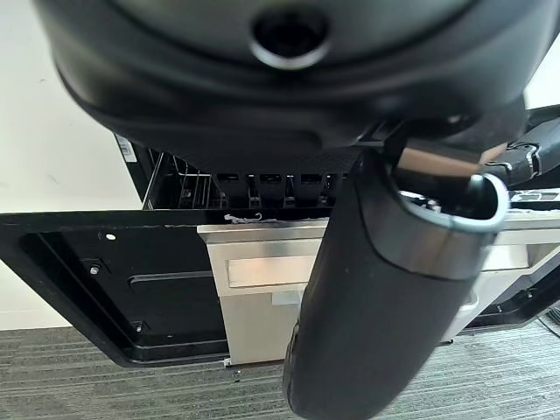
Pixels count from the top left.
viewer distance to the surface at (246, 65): 2 in.
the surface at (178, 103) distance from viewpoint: 2 in.
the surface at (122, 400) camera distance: 25 in.
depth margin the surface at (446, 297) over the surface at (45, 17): 1 in.
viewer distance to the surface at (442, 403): 27 in.
